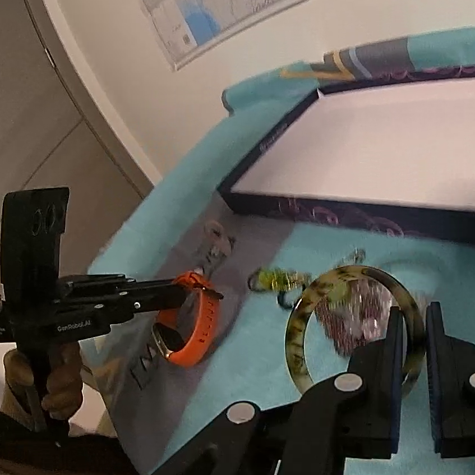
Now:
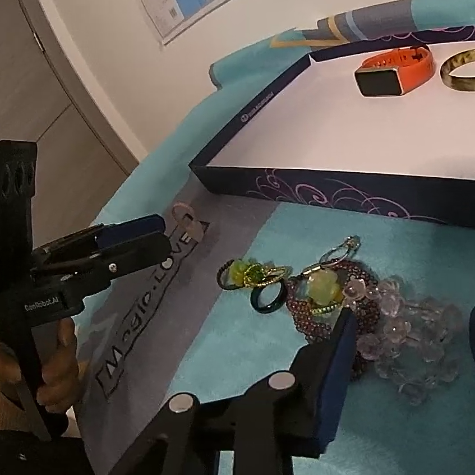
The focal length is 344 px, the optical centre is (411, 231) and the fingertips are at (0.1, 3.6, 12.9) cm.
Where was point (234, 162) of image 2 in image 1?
[256, 188]
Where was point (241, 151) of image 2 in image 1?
[262, 177]
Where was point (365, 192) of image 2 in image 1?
[369, 215]
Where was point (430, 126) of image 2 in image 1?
[421, 157]
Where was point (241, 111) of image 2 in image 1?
[260, 140]
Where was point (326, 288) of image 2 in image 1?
[339, 289]
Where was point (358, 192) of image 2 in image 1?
[363, 215]
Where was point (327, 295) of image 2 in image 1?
[340, 294]
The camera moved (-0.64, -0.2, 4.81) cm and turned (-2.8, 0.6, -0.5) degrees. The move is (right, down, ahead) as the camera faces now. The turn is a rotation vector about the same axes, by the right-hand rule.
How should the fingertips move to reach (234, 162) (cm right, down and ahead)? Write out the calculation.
Same point in image 1: (256, 188)
Lens distortion: too large to triangulate
Depth by eye ≈ 26.4 cm
Right of the camera ≈ -15.2 cm
Down from the camera ≈ -6.0 cm
From the fingertips = (right, down, depth) − fingertips = (-15.2, -6.0, 26.4) − (0.1, 3.6, 12.9) = (-15.3, -9.6, 13.5) cm
If I closed now, would that point be between the fingertips? no
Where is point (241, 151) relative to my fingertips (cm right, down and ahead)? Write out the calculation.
Same point in image 1: (262, 177)
Lens distortion: too large to triangulate
Depth by eye ≈ 27.0 cm
Right of the camera ≈ -14.8 cm
Down from the camera ≈ -7.1 cm
From the fingertips = (right, down, depth) − fingertips = (-14.8, -7.1, 27.0) − (0.1, 3.6, 12.9) = (-14.9, -10.7, 14.1) cm
If I closed now, would that point be between the fingertips? no
